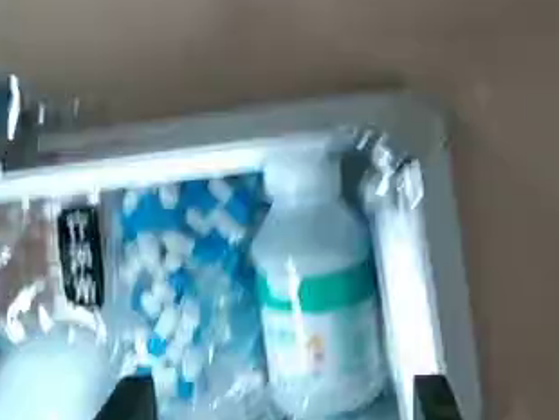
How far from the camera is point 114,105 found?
12.22 inches

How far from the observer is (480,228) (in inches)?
10.96

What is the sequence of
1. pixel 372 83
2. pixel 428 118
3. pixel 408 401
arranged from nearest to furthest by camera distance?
pixel 408 401 < pixel 428 118 < pixel 372 83

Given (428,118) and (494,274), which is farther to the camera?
(494,274)

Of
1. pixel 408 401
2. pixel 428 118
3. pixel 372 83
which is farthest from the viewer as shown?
pixel 372 83

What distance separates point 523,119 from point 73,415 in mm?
211

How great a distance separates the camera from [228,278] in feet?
0.88

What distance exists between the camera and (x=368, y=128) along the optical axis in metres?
0.16

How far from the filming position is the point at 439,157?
25.5 cm

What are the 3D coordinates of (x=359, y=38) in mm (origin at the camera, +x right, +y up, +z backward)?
(32, 68, -272)

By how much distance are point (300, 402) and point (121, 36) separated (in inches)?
6.63

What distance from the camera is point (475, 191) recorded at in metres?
0.28

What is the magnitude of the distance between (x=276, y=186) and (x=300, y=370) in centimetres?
6.7

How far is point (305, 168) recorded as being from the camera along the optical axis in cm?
24.7

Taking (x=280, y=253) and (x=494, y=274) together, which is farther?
(x=494, y=274)

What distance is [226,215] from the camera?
0.855 ft

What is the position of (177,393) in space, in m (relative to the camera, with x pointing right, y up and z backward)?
(-0.039, -0.071, -0.282)

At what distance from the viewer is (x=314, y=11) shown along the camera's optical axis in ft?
0.90

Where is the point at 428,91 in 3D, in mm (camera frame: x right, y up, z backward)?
(59, 47, -270)

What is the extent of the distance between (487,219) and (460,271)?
24mm

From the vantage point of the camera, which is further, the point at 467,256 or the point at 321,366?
the point at 467,256

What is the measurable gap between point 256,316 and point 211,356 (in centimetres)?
2.3

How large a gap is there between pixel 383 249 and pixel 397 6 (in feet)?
0.44
